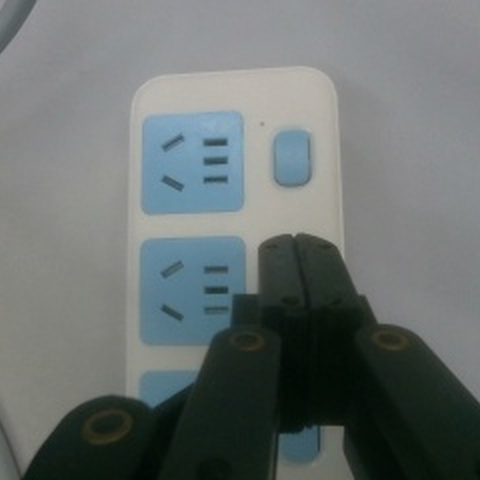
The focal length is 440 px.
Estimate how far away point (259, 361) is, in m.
0.066
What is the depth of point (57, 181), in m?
0.177
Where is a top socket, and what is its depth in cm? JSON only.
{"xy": [193, 143], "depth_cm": 14.4}
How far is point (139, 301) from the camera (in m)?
0.139
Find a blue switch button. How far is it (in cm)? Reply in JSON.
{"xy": [293, 153], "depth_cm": 14.0}
